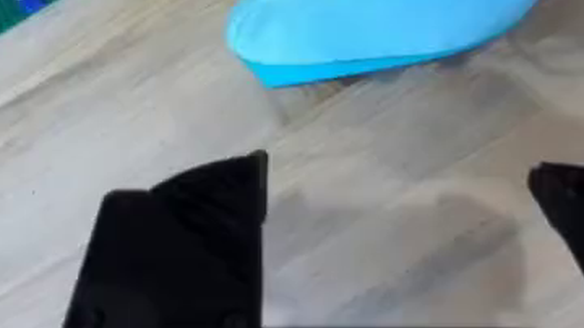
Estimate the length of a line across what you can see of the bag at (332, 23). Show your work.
Real size ~ 19.2 cm
Endpoints: (228, 18), (505, 32)
Apparent size = sqrt((505 - 228)**2 + (32 - 18)**2) = 277 px
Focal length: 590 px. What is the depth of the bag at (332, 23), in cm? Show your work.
Distance = focal length * real size / apparent size = 590 * 19.2 / 277 = 40.9 cm
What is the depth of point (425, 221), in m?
0.435
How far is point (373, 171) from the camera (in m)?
0.446
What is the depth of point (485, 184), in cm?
43.5
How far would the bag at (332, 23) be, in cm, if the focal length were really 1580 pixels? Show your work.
Distance = focal length * real size / apparent size = 1580 * 19.2 / 277 = 109.5 cm
